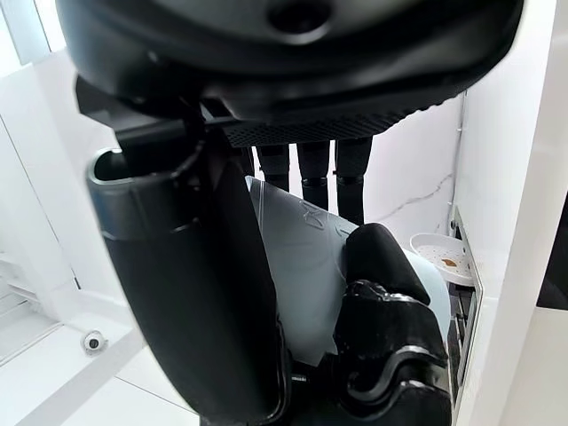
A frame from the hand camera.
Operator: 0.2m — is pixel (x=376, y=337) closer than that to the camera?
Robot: Yep.
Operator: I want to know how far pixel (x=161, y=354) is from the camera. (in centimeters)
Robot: 6.7cm from the camera.
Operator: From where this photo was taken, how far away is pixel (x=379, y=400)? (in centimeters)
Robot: 7.4cm or so.
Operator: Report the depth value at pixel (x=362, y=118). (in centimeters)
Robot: Depth: 7.7cm.
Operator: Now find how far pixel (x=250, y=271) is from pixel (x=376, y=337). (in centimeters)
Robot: Roughly 4.4cm.
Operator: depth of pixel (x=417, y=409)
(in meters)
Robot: Around 0.071m.
